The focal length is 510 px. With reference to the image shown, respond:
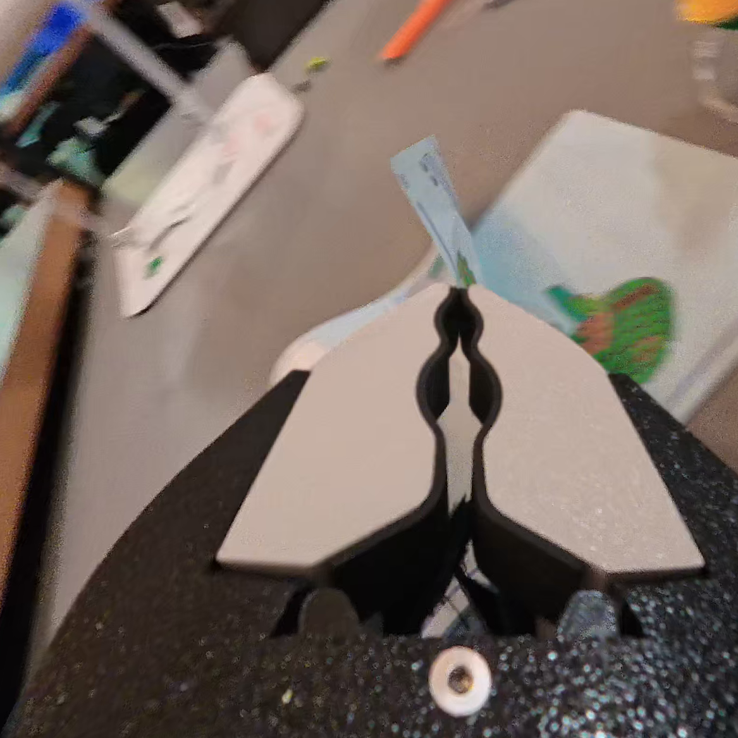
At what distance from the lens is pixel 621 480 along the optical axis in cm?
7.1

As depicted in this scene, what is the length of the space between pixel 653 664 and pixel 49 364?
1.773 feet

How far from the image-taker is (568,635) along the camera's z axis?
56 millimetres

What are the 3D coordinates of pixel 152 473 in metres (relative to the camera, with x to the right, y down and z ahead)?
(-0.125, 0.060, 0.343)

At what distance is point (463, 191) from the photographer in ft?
0.794

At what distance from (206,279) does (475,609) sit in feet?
1.042

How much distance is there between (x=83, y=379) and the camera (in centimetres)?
48.8

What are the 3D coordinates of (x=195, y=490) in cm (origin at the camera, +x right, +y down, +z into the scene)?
(-2.3, 1.7, 8.0)

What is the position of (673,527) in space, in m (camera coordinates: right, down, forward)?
(0.041, 0.021, 0.064)

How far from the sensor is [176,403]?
0.358 metres

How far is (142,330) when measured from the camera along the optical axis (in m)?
0.442

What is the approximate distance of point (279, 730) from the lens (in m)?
0.051

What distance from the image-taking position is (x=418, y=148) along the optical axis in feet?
0.490

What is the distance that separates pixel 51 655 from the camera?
0.211 ft
